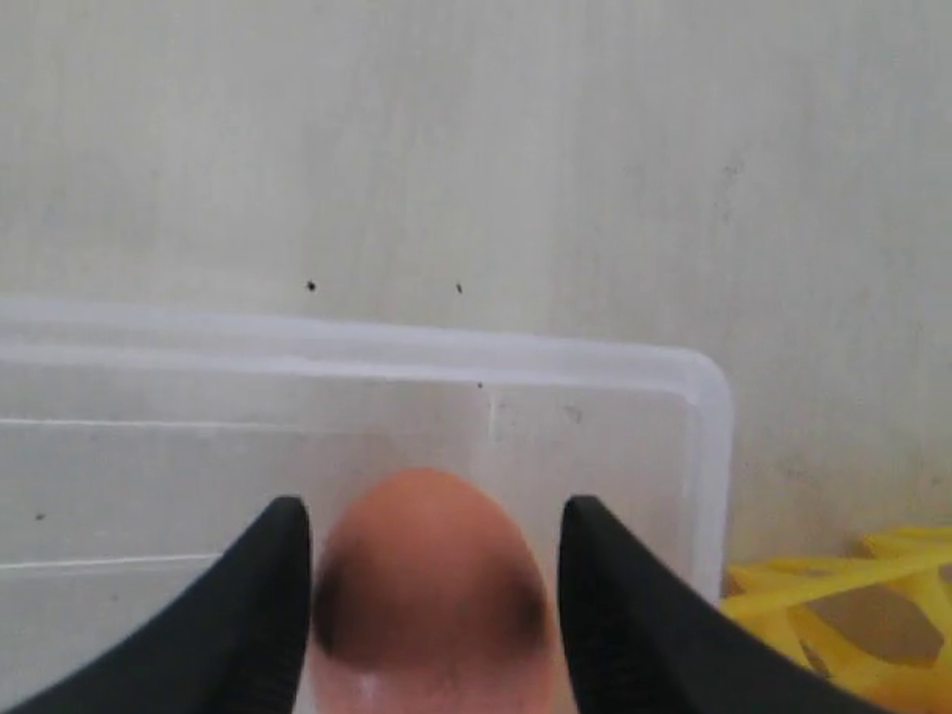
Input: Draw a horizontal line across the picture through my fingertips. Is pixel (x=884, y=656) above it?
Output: no
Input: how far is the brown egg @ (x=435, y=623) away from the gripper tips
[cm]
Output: 1.3 cm
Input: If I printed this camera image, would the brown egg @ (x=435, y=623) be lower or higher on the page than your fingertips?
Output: lower
